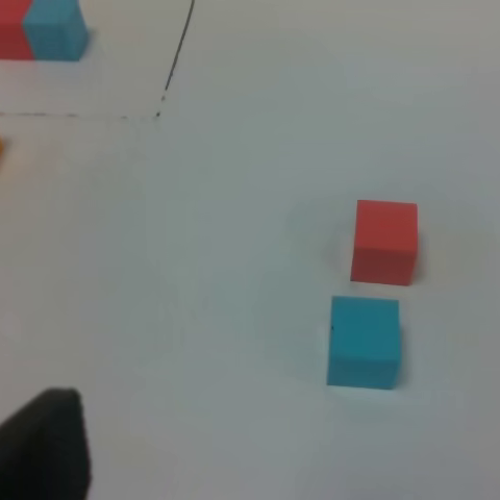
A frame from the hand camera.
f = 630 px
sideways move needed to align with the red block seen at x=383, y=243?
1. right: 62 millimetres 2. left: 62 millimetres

1

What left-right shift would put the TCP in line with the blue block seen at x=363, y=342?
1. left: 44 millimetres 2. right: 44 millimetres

2

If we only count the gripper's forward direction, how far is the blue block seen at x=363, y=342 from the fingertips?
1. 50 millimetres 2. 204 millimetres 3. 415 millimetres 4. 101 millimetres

2

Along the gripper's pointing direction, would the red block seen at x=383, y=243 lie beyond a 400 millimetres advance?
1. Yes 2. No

2

